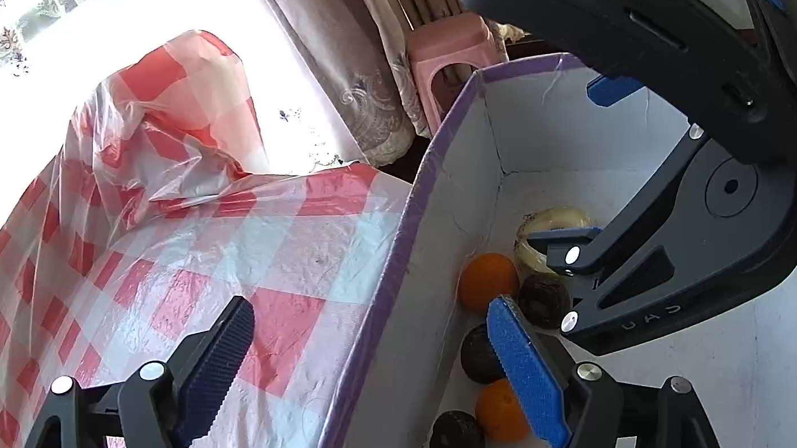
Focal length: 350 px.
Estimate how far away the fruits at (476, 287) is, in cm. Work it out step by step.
Physical size ≈ 4.7 cm
Opposite edges: (457, 301), (513, 262)
Size in the image = √((513 - 457)² + (301 - 262)²) = 68 px
Distance = focal length × physical size / size in the image = 350 × 4.7 / 68 = 24.2 cm
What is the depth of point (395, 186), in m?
0.208
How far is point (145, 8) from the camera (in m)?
0.608
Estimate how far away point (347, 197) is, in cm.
21.9
